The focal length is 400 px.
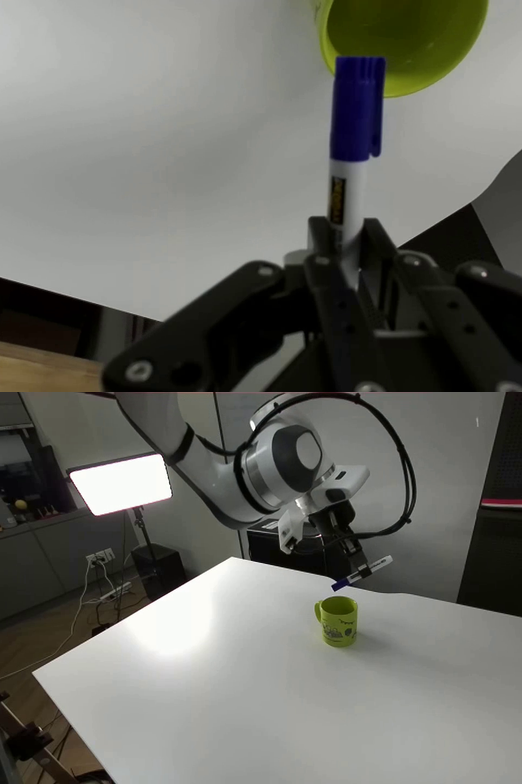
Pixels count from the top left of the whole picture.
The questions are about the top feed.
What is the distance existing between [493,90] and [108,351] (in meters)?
1.757

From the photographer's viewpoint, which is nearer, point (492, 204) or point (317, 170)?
point (317, 170)

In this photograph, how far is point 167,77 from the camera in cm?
33.6

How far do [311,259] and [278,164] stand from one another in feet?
0.935

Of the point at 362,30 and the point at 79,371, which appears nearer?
the point at 362,30

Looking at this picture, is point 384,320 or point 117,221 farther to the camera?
point 117,221

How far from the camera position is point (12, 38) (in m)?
0.311

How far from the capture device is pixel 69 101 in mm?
352

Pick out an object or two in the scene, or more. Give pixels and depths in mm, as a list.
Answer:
- blue cap [357,108]: 142 mm

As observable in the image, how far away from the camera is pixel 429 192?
44.2 centimetres

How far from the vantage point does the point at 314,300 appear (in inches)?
3.95

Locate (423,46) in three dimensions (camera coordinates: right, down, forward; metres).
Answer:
(0.104, -0.096, 0.253)

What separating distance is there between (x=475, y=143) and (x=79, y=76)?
0.369 m

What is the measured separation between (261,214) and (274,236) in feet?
0.145

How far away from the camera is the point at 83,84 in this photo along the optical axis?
1.117 ft

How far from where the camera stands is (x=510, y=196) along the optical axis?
29.50 inches

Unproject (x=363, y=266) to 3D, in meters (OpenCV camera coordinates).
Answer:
(0.041, 0.028, 0.157)

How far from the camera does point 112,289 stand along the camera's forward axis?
582 mm
